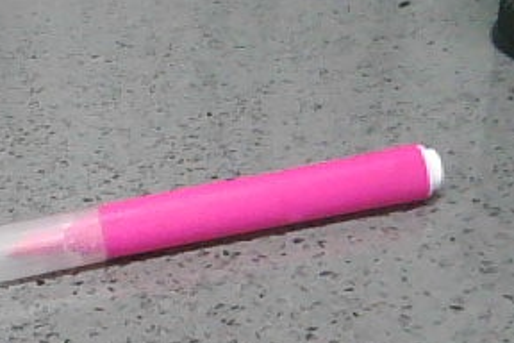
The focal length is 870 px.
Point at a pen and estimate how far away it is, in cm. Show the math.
Pixel: (209, 211)
Edges: (203, 185), (214, 239)
Size in the image = sqrt((214 - 203)^2 + (239 - 185)^2) = 55 px
True size: about 1.5 cm
Distance from the camera = focal length * true size / size in the image = 870 * 1.5 / 55 = 23.7 cm
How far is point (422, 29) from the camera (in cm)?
34.7
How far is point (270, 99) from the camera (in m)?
0.311
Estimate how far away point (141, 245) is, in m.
0.233
